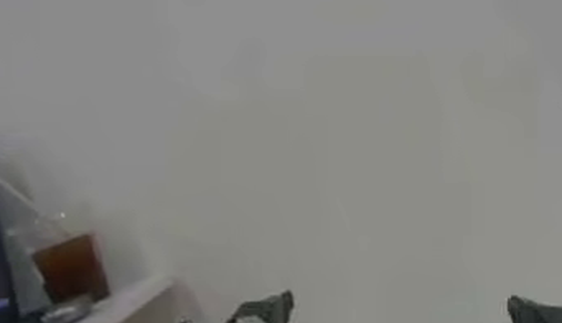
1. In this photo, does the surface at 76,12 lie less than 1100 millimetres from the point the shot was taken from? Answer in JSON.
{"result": true}
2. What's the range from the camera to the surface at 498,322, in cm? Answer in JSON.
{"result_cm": 64}
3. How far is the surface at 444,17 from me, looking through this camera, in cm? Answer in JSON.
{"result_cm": 62}
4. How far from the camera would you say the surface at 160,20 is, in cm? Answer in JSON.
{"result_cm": 72}
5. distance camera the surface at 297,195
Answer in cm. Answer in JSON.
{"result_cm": 70}
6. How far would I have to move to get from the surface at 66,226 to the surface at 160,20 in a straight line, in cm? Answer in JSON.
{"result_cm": 29}
